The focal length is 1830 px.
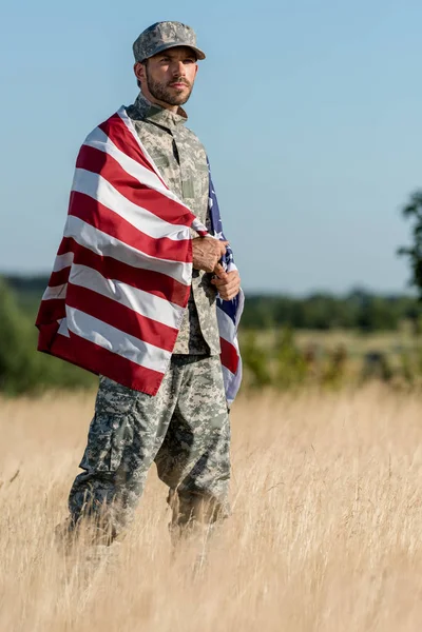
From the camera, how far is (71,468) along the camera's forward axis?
12869 millimetres

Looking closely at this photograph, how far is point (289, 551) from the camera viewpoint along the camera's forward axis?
7.47 metres

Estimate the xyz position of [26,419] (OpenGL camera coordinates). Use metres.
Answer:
(-2.67, -1.51, -26.50)

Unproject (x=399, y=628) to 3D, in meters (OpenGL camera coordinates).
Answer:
(0.62, -1.03, -6.01)

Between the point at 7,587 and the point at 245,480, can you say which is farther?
the point at 245,480

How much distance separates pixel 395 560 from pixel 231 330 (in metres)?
1.31

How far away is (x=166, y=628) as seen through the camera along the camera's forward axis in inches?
234

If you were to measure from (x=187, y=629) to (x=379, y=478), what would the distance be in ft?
11.9

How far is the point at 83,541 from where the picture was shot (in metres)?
7.26

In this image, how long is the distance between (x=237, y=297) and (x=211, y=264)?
31.5 inches

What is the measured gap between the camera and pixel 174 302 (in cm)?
738

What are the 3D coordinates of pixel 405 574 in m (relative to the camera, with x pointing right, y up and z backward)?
(0.76, -1.00, -7.10)

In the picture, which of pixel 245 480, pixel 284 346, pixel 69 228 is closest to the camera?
pixel 69 228

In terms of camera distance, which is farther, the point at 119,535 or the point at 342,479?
the point at 342,479

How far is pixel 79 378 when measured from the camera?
78606mm

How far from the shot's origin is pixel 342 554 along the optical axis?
24.8ft

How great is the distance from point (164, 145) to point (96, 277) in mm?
763

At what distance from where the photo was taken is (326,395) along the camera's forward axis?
26.0m

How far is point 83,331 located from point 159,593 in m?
1.42

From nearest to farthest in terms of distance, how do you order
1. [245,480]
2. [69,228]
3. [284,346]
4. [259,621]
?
1. [259,621]
2. [69,228]
3. [245,480]
4. [284,346]

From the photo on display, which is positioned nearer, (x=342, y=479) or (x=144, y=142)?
(x=144, y=142)

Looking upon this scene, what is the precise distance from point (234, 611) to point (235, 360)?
91.4 inches

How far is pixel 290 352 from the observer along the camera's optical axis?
4206cm
